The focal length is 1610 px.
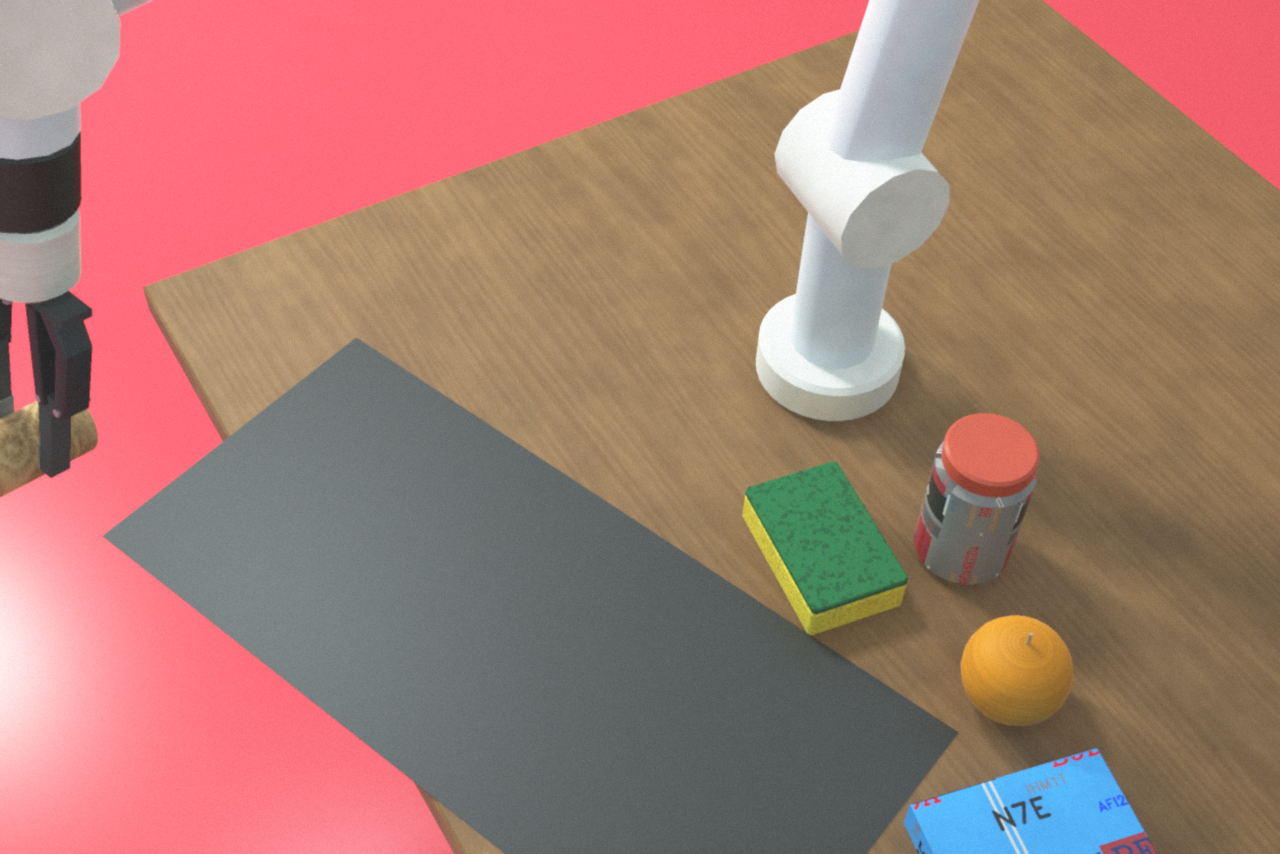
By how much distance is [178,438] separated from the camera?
6.585 ft

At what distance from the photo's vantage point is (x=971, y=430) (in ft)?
3.325

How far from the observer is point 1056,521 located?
43.58 inches

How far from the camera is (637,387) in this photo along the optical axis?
46.22 inches

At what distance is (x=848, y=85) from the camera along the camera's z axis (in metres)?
0.990

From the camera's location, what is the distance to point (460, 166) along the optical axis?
92.66 inches

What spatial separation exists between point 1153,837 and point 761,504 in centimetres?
31.6

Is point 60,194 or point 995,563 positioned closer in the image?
point 60,194

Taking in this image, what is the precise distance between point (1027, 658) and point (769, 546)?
0.186 metres

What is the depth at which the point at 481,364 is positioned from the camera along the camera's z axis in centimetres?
118.4

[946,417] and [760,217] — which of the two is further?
[760,217]

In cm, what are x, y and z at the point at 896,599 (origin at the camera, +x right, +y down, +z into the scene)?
(16.6, 11.2, 104.7)

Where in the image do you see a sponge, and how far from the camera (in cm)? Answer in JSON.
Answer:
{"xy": [824, 547], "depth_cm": 104.8}

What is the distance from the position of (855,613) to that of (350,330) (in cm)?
43.5

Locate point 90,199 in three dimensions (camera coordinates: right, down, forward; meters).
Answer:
(-0.778, -0.322, 2.283)

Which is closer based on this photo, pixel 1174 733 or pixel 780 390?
pixel 1174 733

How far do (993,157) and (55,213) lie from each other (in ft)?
2.714

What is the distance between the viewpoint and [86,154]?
2345 millimetres
